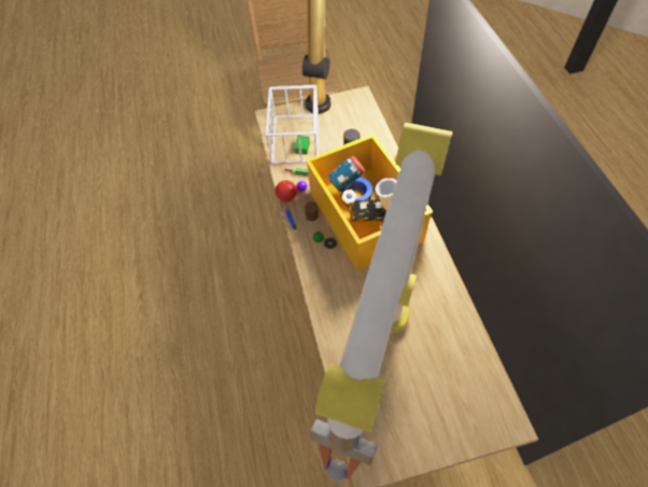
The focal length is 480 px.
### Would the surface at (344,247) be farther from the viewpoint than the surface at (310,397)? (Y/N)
N.

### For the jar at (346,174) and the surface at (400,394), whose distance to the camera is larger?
The jar at (346,174).

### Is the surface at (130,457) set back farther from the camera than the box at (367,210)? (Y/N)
Y.

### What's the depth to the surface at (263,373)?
2.27m.

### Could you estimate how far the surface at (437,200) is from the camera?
2.25m.

